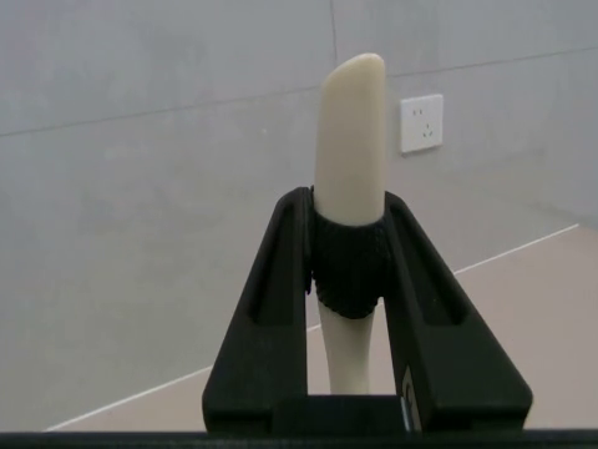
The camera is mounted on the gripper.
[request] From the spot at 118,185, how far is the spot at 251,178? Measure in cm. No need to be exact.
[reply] About 14 centimetres
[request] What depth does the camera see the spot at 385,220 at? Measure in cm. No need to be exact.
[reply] About 10 centimetres
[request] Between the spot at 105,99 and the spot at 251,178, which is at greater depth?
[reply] The spot at 251,178
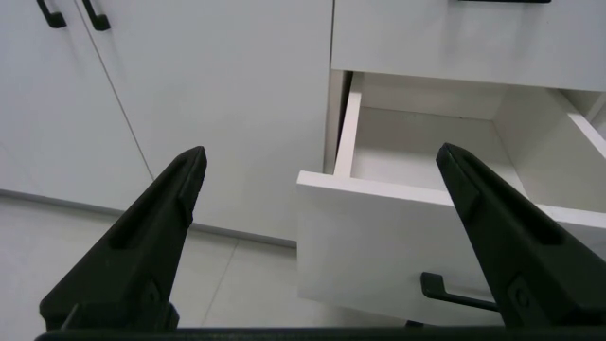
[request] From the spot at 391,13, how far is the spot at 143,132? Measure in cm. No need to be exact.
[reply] About 48 centimetres
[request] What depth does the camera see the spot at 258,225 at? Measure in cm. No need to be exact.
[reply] About 71 centimetres
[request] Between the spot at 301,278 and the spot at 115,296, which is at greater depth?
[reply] The spot at 301,278
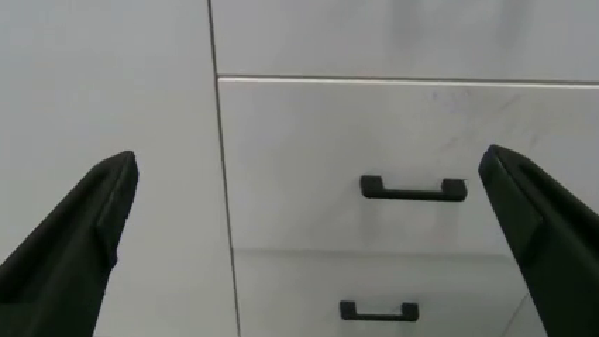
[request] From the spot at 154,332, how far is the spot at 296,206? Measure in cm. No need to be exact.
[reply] About 30 centimetres
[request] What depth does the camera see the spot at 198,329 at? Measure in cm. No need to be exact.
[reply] About 62 centimetres
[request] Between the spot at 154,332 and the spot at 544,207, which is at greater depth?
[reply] The spot at 154,332
